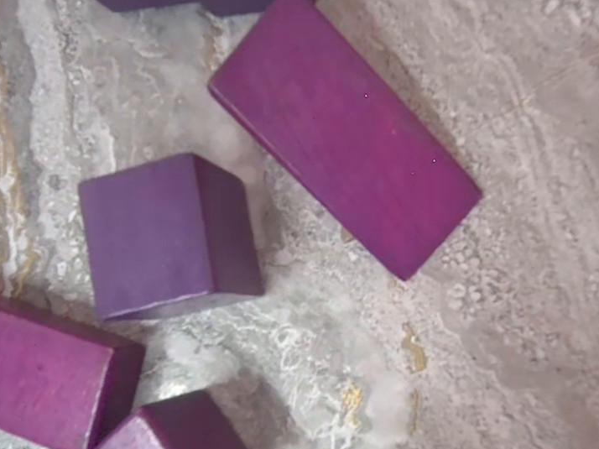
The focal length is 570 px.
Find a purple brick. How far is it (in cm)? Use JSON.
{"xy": [299, 88], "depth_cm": 13.0}
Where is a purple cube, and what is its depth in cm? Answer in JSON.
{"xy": [31, 372], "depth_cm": 14.8}
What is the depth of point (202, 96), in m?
0.158
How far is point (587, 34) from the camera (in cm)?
13.9
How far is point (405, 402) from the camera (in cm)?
14.4
